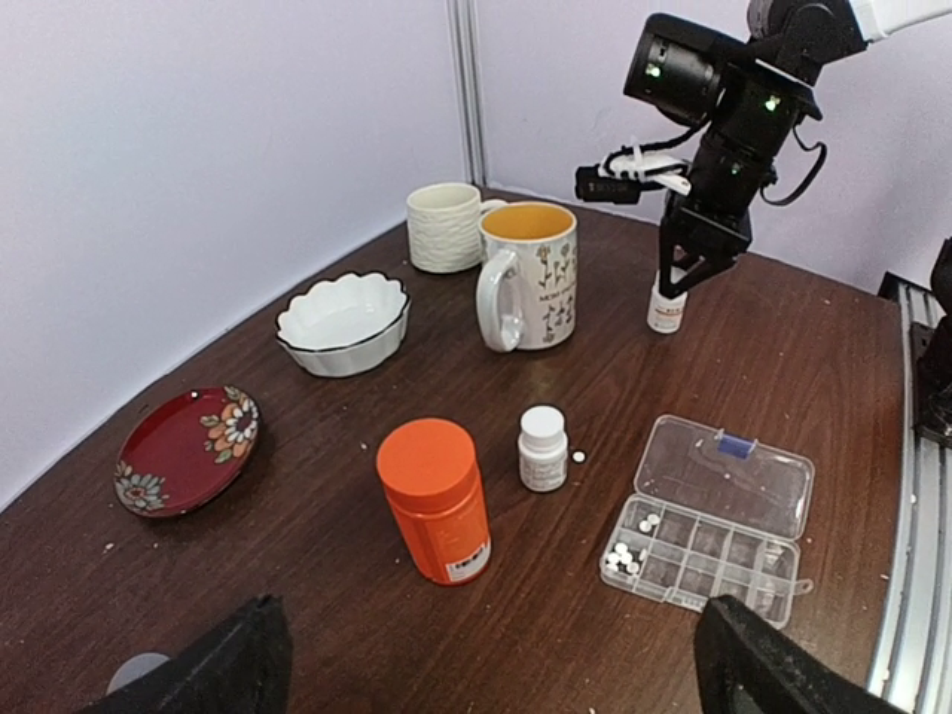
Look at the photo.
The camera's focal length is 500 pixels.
The flowered mug near (530, 271) lies roughly 35 cm from the fingertips.
The sideways correction needed to align the end effector with the pill box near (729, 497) is 17 cm right.
The axial distance from the jaws to the pill box is 20 cm.
